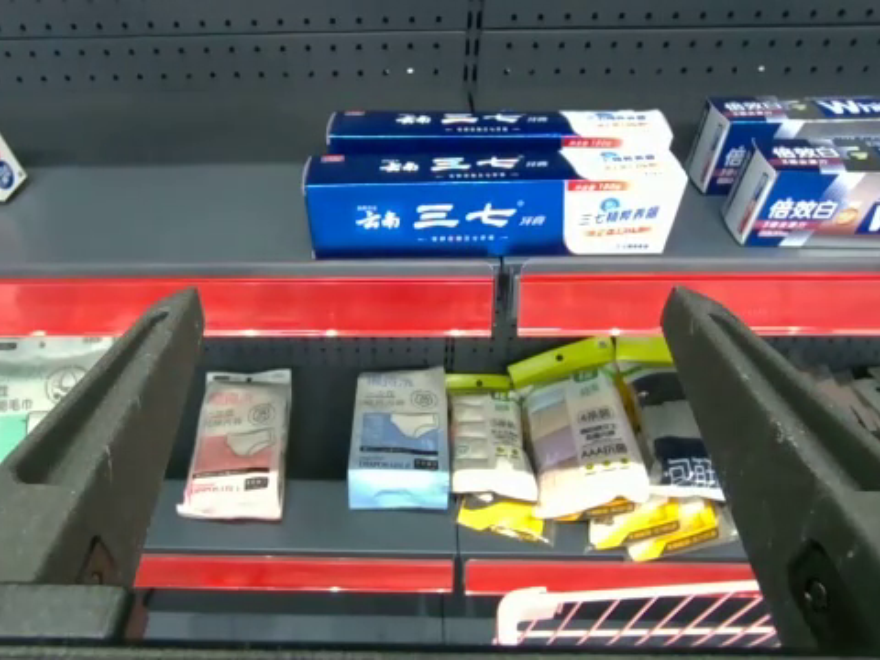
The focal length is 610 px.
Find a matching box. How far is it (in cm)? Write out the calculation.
Position in the image: (847, 193)
Edges: (847, 247), (849, 141)
Size in pixels = sqrt((849 - 847)^2 + (247 - 141)^2) = 106 px
True size ≈ 6.8 cm
Distance from the camera = focal length * true size / size in pixels = 610 * 6.8 / 106 = 39.1 cm
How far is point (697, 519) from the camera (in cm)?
65.5
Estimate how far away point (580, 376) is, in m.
0.78
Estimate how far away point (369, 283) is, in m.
0.38
